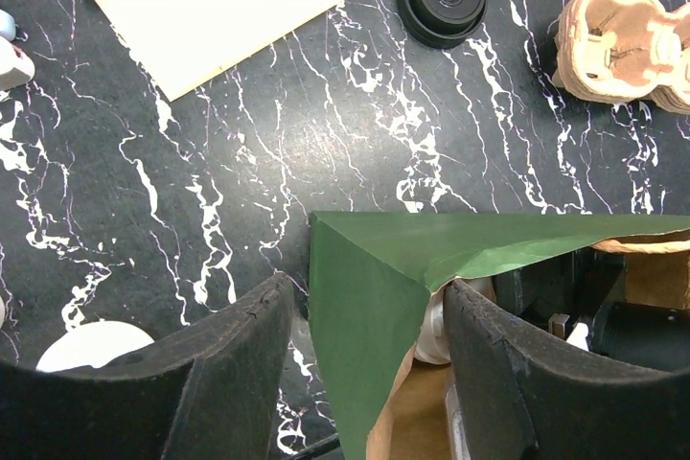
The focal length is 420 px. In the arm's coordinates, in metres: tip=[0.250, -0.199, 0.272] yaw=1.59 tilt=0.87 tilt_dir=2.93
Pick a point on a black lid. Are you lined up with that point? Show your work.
Black lid: pixel (441, 21)
Where the gripper would land, going straight down: (301, 241)
Offset right in the picture ≈ 0.129 m
Offset up in the picture ≈ 0.209 m
Picture right, in the arm's axes = (cos(yaw), sin(yaw)) = (cos(1.59), sin(1.59)) = (-0.019, 1.000)
Picture up, in the arm's axes = (-sin(yaw), cos(yaw)) = (-1.000, -0.019)
Move = offset right × picture right + offset up × picture up = 0.129 × (-0.019, 1.000) + 0.209 × (-1.000, -0.019) = (-0.211, 0.125) m
Target = tip + move = (0.250, -0.199) + (-0.211, 0.125) = (0.039, -0.074) m
Distance to move = √((-0.211)² + 0.125²) = 0.245 m
Lined up (within 0.02 m)? 0.245 ≥ 0.02, so no
